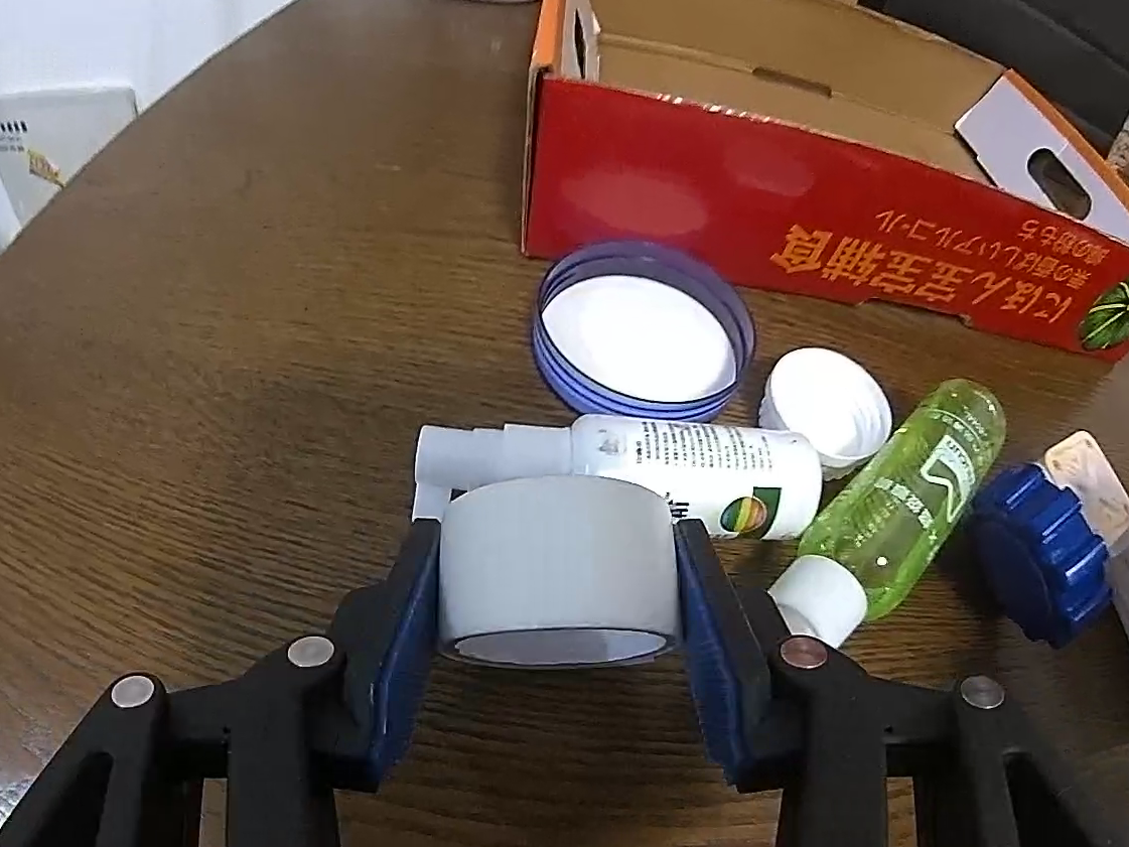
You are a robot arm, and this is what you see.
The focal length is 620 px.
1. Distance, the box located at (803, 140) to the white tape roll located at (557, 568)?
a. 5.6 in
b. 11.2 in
a. 5.6 in
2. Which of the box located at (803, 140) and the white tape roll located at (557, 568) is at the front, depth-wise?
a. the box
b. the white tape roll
b. the white tape roll
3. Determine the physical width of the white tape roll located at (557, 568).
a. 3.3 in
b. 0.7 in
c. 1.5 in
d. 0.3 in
c. 1.5 in
